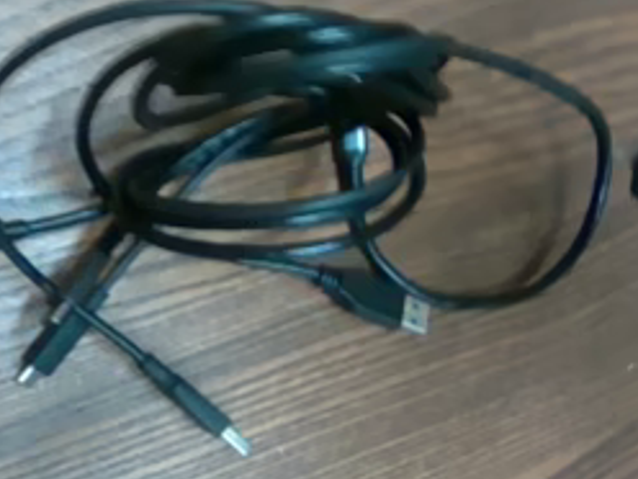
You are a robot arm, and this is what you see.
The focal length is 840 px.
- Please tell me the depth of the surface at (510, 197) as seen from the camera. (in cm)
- 35.4 cm.
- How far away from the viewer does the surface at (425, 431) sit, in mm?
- 334 mm.
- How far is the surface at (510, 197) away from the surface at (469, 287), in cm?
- 4.0 cm.
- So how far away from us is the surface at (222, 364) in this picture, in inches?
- 11.7 in.
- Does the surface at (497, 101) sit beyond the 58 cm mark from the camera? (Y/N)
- N.
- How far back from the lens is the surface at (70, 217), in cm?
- 27.2 cm.
